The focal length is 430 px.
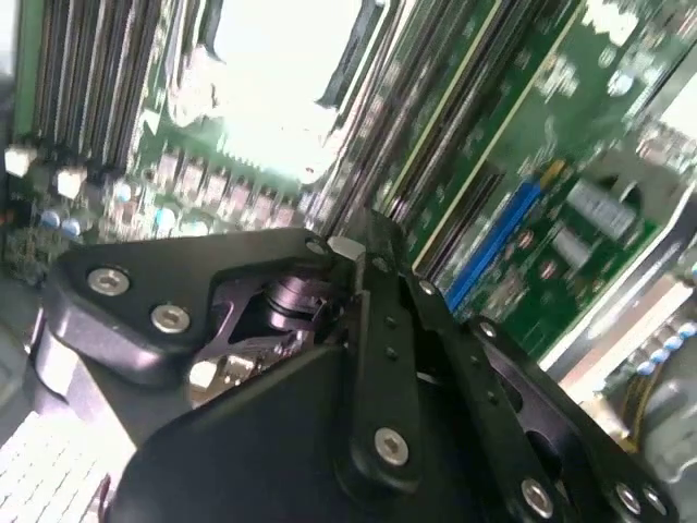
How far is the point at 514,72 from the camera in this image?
0.150 meters

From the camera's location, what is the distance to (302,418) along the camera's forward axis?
7.1 centimetres

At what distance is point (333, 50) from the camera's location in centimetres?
15.4

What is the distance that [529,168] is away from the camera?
0.179 m

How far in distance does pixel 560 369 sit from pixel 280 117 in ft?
0.444

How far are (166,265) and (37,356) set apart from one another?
0.088ft

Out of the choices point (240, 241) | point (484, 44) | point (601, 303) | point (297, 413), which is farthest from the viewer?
point (484, 44)

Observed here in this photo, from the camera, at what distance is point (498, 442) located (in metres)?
0.075

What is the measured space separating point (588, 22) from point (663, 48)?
0.100 feet

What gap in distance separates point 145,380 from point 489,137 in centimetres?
13.3

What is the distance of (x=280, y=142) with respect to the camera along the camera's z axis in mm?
174

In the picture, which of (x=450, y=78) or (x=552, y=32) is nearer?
(x=552, y=32)

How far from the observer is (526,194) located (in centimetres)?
17.7

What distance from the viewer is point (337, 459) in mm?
65

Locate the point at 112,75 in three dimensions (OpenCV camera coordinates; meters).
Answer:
(-0.090, -0.070, 0.164)

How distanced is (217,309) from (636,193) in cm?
12.7

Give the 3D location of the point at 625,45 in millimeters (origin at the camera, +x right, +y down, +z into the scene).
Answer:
(102, -78, 156)

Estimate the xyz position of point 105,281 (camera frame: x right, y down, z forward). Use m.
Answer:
(-0.042, 0.004, 0.075)

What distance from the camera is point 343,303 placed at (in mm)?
120

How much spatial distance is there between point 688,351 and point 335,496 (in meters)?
0.231

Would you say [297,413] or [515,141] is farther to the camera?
[515,141]

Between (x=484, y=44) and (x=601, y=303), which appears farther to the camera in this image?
(x=484, y=44)

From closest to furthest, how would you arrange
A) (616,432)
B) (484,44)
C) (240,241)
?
(240,241) → (484,44) → (616,432)
